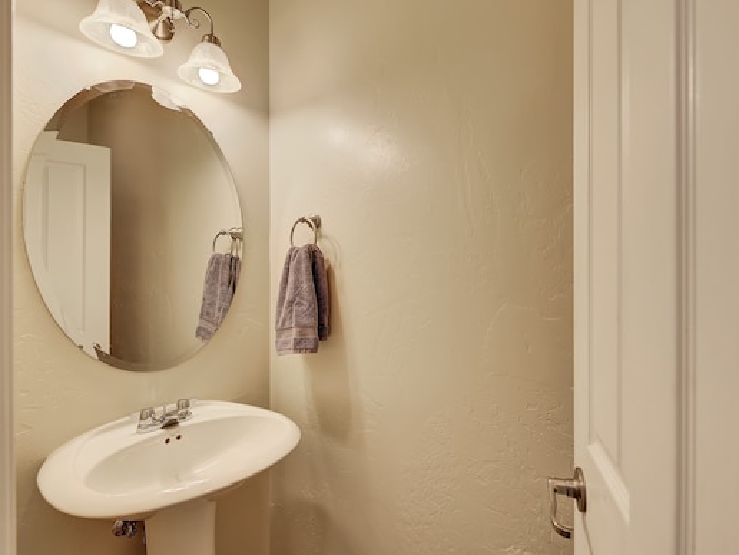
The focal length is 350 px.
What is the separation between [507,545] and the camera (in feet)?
3.00

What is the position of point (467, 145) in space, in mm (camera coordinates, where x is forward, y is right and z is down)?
(994, 290, -383)

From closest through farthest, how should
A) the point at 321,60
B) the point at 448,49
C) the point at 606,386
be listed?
the point at 606,386
the point at 448,49
the point at 321,60

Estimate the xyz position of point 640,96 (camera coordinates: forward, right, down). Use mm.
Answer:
(316, 262, -174)

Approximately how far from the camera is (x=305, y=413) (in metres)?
1.40

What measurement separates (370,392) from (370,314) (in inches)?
10.6

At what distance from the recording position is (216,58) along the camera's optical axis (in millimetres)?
1193

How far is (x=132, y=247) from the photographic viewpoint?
1177 millimetres

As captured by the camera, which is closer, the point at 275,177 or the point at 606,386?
the point at 606,386

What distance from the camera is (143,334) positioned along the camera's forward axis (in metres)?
1.19

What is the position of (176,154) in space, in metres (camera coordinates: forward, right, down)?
(1.28, -0.66, -0.43)

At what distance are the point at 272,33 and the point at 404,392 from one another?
1.54 m

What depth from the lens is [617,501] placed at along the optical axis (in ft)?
1.26

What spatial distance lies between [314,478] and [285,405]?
301 millimetres

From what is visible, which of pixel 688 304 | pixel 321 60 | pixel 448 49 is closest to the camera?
pixel 688 304

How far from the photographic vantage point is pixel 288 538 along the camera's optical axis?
144 centimetres

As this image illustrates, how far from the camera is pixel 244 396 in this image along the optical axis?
1.44m

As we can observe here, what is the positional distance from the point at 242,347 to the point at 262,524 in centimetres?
74

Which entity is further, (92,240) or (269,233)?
(269,233)

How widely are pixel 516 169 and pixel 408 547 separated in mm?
1201

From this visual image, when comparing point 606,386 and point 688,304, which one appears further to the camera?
point 606,386

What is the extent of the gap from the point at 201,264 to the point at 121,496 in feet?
2.45

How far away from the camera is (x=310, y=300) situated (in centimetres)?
125
